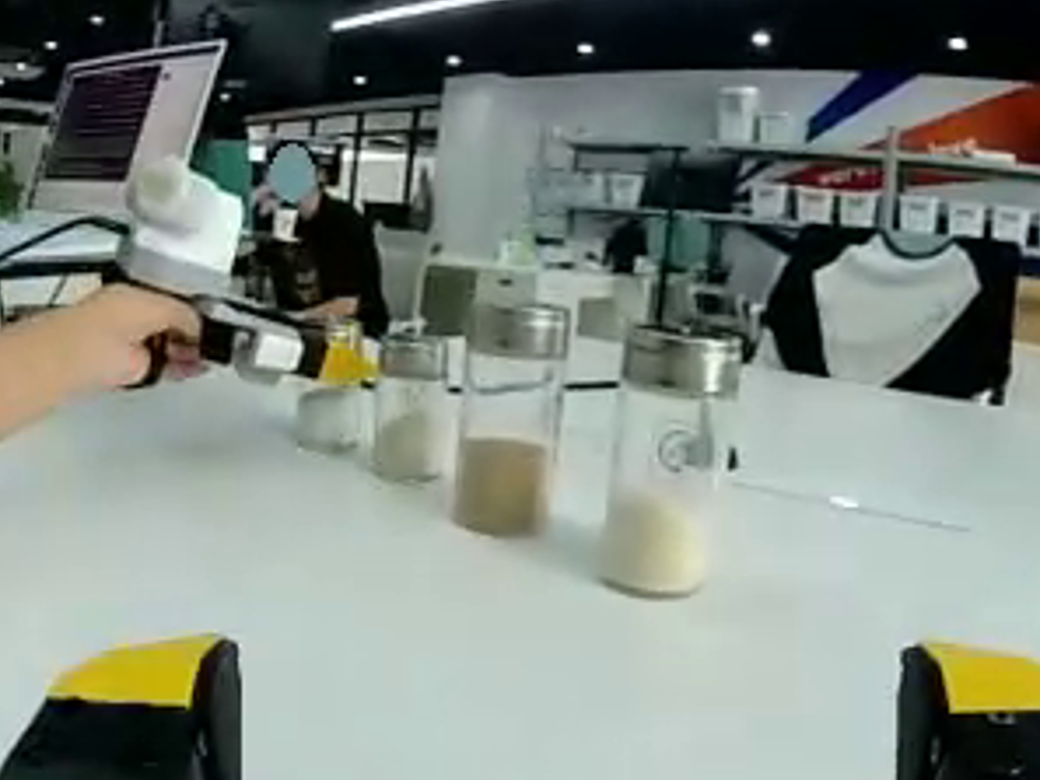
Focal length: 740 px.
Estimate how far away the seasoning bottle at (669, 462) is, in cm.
33.4
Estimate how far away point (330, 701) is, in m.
0.218
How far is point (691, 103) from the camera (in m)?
5.564
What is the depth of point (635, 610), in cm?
31.3
